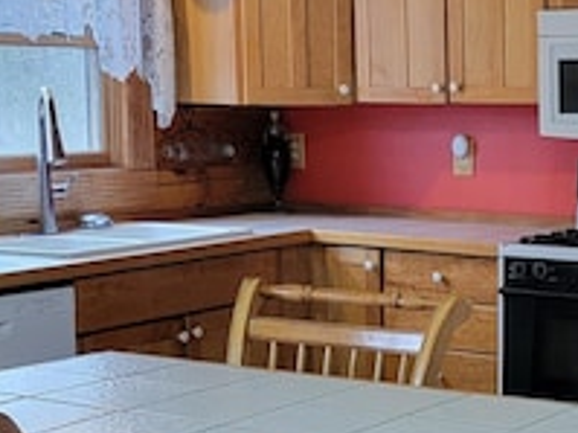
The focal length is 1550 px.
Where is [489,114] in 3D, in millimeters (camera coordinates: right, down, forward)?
(670, -339, 5165)

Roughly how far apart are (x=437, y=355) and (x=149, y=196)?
9.03ft

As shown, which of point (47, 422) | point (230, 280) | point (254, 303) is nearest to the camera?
point (47, 422)

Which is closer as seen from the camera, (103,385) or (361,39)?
(103,385)

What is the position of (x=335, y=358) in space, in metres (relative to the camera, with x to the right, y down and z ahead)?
(0.13, 0.39, 4.20)

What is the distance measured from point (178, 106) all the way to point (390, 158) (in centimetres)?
76

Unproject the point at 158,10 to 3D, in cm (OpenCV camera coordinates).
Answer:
(-42, -66, 508)

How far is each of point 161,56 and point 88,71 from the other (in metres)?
0.24

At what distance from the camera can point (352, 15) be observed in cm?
506

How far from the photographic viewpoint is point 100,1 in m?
4.89

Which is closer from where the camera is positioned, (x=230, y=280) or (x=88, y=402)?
(x=88, y=402)

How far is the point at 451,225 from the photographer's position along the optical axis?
510cm

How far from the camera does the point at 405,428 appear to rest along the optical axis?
207 cm

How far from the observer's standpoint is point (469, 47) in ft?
15.9

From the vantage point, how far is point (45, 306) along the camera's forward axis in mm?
3876

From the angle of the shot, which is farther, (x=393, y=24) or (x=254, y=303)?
(x=393, y=24)

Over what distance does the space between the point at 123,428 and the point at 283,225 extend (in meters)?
2.90

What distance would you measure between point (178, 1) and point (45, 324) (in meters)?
1.61

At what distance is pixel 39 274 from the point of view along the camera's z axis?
12.7 feet

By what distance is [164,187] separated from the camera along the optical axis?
5237mm

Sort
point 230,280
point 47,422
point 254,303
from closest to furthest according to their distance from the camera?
point 47,422
point 254,303
point 230,280

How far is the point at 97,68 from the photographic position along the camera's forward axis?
5.06 meters

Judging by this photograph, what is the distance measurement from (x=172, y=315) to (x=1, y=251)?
19.5 inches
